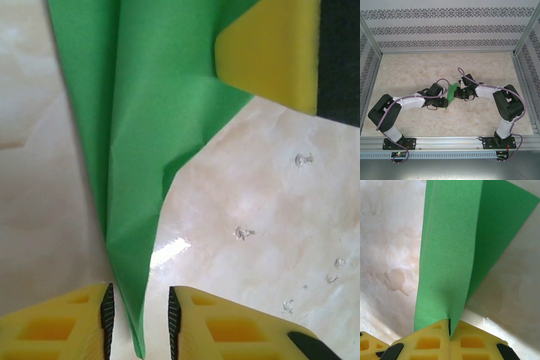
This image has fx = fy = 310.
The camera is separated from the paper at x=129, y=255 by eleven centimetres.
